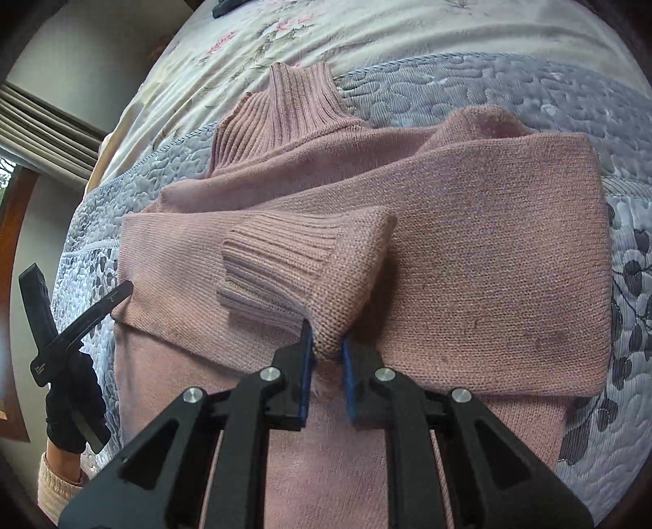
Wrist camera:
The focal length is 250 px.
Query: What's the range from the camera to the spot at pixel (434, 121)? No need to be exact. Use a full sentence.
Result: The spot at pixel (434, 121) sits 16 centimeters from the camera.
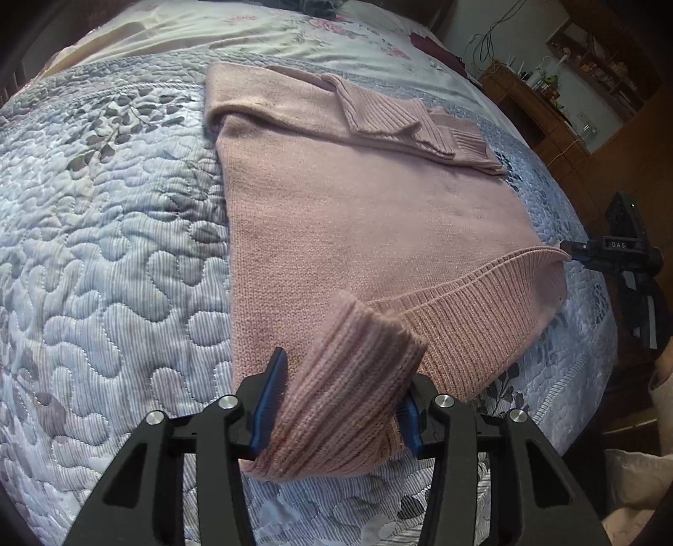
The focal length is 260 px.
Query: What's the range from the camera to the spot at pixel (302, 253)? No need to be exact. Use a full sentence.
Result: The spot at pixel (302, 253) sits 17 centimeters from the camera.
